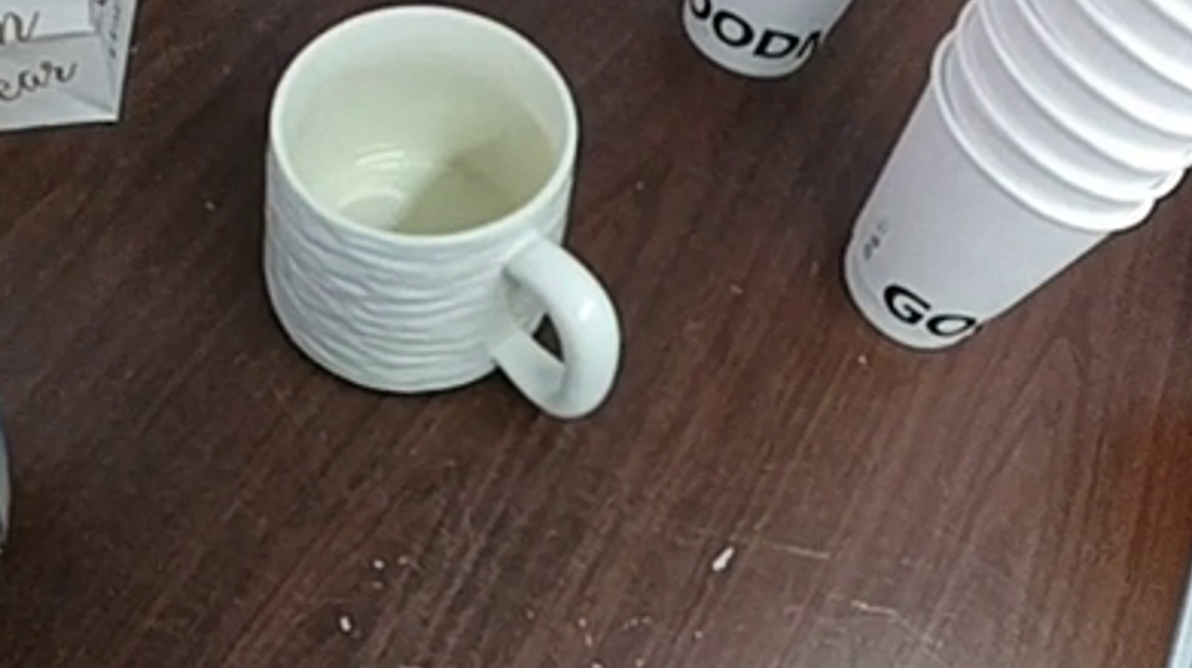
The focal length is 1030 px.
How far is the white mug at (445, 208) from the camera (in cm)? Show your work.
Real size ≈ 12.1 cm
Edges: (437, 389), (455, 11)
Size in pixels = √((455 - 437)² + (389 - 11)²) = 378 px
Distance = focal length × real size / size in pixels = 1030 × 12.1 / 378 = 33.0 cm
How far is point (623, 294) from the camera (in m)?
0.37
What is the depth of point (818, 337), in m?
0.38
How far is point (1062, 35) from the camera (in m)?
0.24
